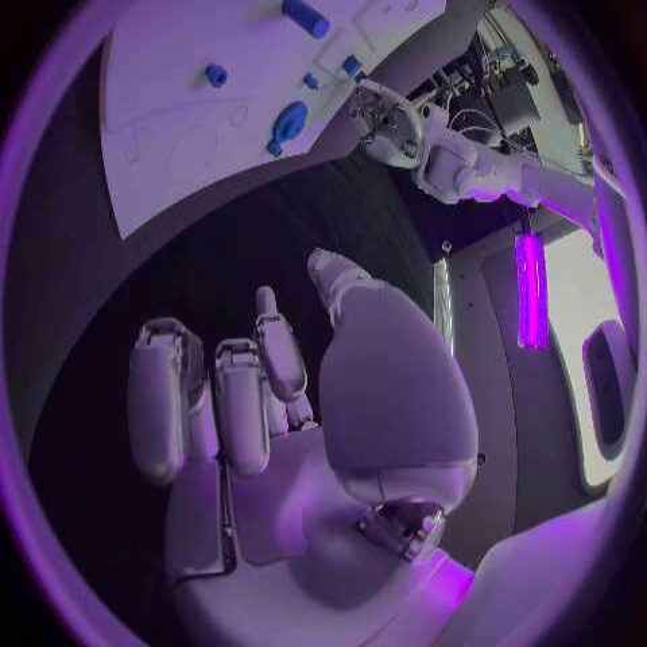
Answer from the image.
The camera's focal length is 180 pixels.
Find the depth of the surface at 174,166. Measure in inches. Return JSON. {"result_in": 5.0}
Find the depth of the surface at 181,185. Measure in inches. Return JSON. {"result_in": 6.2}
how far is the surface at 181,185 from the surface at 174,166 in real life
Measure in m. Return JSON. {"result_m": 0.033}
